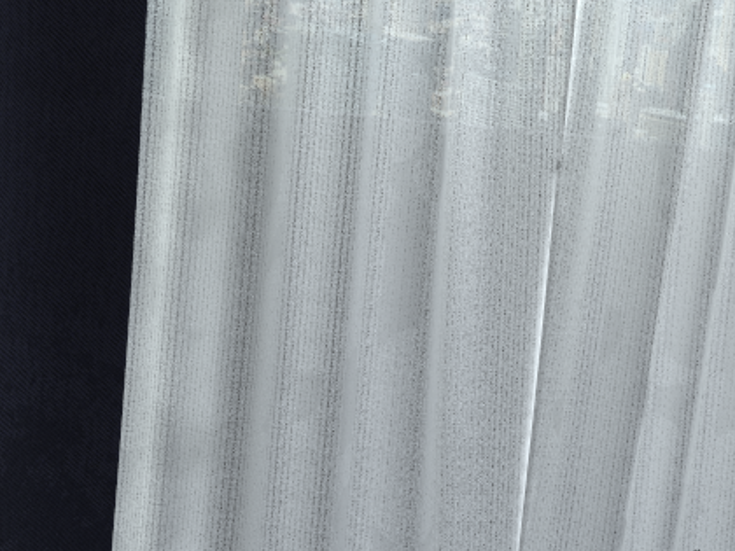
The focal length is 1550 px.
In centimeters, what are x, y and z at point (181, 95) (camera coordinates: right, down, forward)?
(-24, -23, 206)

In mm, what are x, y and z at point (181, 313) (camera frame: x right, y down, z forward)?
(-246, 52, 2100)

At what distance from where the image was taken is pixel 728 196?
2.28m

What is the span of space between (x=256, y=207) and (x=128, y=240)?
6.6 inches

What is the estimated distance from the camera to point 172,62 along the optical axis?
2.03m

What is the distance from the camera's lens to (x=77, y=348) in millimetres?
1976

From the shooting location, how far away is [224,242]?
2050 millimetres

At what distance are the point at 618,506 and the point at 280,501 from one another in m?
0.50

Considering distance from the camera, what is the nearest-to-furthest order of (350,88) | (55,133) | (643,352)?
(55,133), (350,88), (643,352)

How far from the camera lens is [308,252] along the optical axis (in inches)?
83.8

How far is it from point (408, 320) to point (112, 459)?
432 millimetres

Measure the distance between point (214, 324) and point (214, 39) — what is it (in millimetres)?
373

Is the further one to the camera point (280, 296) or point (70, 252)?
point (280, 296)

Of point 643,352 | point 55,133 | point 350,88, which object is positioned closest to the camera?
point 55,133

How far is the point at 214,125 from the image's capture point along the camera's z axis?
2057 mm

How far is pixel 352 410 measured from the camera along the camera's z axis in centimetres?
217

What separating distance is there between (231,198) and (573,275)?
520 mm

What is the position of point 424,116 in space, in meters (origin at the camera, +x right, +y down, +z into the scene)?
(0.08, -0.21, 2.09)

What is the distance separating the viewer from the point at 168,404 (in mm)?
2117

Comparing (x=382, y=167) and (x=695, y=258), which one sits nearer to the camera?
(x=382, y=167)

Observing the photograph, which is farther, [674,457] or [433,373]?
[674,457]

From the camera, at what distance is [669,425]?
2315 millimetres

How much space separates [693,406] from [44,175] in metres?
1.01
